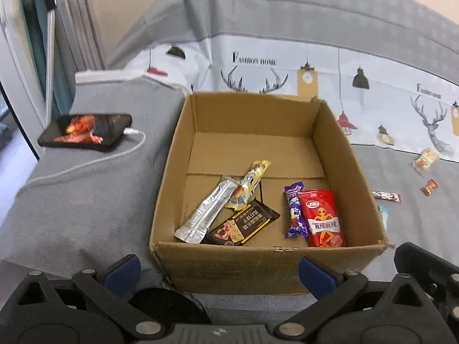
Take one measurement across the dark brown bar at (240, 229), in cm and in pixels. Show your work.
Actual size ≈ 4.7 cm
Endpoints: (231, 215), (248, 240)
Size in the image = √((248 − 231)² + (240 − 215)²) = 30 px
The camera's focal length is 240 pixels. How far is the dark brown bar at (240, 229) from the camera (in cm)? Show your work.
Distance = focal length × actual size / size in the image = 240 × 4.7 / 30 = 37.6 cm
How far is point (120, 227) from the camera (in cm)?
27.9
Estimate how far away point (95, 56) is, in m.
0.782
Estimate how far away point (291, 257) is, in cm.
25.2
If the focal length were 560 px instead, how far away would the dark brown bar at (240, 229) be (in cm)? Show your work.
Distance = focal length × actual size / size in the image = 560 × 4.7 / 30 = 87.7 cm
